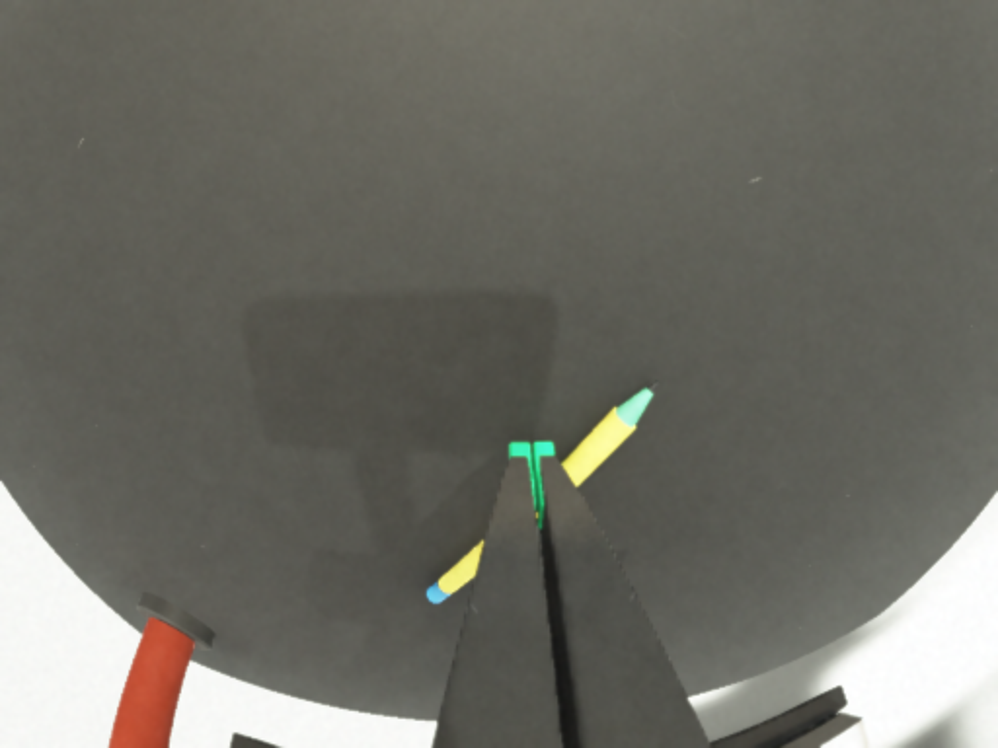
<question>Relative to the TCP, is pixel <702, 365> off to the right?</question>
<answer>yes</answer>
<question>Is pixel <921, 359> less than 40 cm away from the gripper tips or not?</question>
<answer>yes</answer>
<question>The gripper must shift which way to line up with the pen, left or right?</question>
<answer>right</answer>
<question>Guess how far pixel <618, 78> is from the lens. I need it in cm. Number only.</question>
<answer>6.5</answer>
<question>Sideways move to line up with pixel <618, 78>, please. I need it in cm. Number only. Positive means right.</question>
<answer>+1.7</answer>
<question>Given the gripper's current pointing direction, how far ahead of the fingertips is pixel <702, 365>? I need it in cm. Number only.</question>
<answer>0.6</answer>
